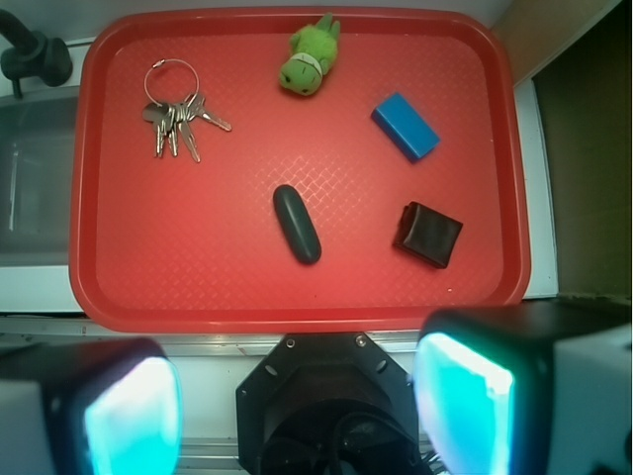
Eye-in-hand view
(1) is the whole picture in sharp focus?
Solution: no, the gripper parts up close are blurry
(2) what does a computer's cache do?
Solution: it keeps recently or often used data close at hand so it can be reached faster.
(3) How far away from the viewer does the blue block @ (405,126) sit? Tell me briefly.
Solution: The blue block @ (405,126) is at a depth of 28.0 cm.
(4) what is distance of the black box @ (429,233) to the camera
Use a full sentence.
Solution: The camera is separated from the black box @ (429,233) by 26.0 cm.
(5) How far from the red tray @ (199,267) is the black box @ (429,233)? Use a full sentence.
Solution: A string stretched from the black box @ (429,233) to the red tray @ (199,267) would measure 19.3 cm.
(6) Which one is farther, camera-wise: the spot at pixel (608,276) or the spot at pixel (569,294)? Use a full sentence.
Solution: Between the spot at pixel (608,276) and the spot at pixel (569,294), the more distant from the lens is the spot at pixel (569,294).
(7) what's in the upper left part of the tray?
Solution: a bunch of keys on a ring
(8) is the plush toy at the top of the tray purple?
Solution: no, the plush toy is green.
